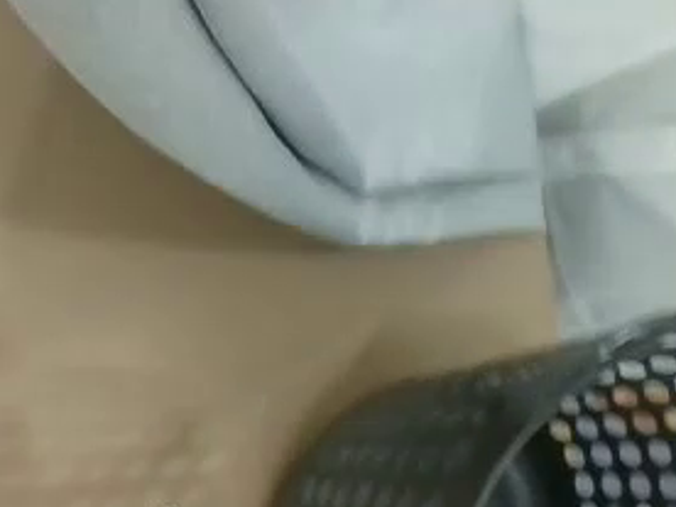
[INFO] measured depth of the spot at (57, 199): 432 mm
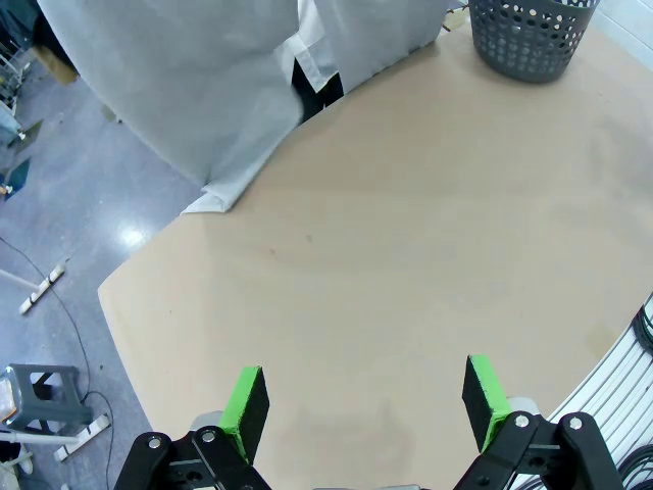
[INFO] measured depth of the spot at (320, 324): 488 mm
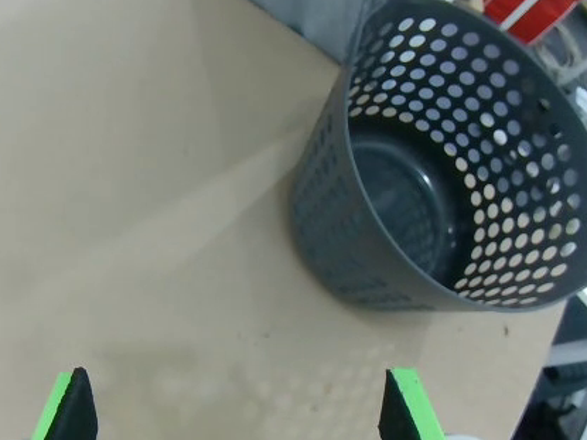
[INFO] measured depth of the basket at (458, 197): 547 mm
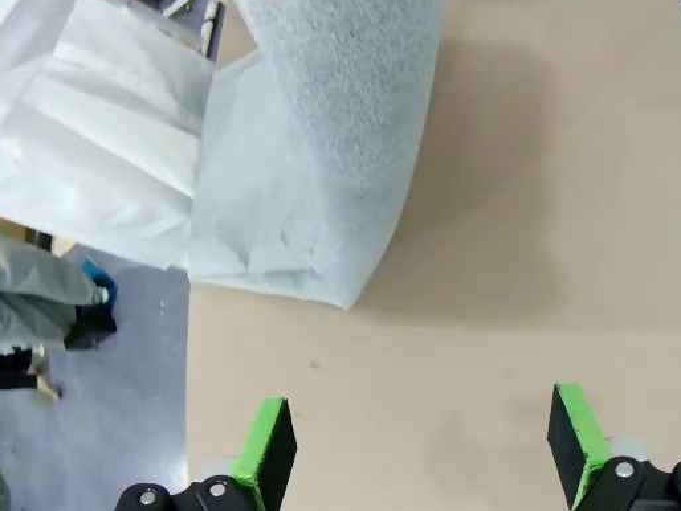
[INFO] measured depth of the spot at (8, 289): 1618 mm
